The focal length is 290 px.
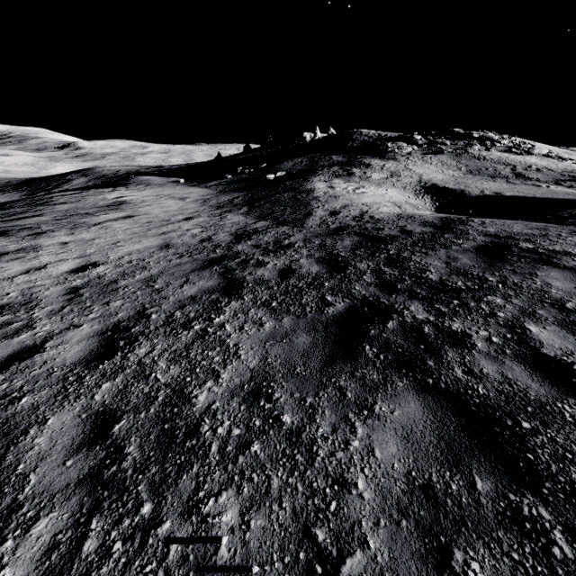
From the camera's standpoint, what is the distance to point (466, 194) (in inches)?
671

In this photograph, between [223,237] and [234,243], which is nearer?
[234,243]

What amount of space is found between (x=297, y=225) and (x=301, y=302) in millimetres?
5926

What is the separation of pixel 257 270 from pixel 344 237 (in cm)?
313

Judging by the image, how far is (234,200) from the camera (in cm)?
1620

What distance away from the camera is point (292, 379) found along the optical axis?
291 centimetres

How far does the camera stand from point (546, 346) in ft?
9.89

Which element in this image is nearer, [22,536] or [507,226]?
[22,536]

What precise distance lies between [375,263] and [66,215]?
13.6 metres

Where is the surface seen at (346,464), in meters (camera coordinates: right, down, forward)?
(0.41, 1.25, 2.04)

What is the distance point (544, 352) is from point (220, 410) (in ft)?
10.7

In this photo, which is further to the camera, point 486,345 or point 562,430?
point 486,345

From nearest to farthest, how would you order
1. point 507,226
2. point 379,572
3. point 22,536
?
point 379,572, point 22,536, point 507,226

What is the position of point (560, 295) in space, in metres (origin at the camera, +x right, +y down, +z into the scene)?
(3.74, 0.10, 3.95)

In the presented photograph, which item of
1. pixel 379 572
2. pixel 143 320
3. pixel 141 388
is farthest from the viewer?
pixel 143 320

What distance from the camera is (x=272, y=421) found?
2.45 m

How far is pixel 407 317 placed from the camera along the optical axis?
150 inches

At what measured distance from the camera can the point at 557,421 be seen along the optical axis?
220 cm

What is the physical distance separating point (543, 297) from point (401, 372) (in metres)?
2.70

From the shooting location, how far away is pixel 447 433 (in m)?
2.20

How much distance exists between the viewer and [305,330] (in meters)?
3.72

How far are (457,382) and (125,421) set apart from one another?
3.03 m

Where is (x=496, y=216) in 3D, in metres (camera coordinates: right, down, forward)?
(8.47, -2.91, 11.70)
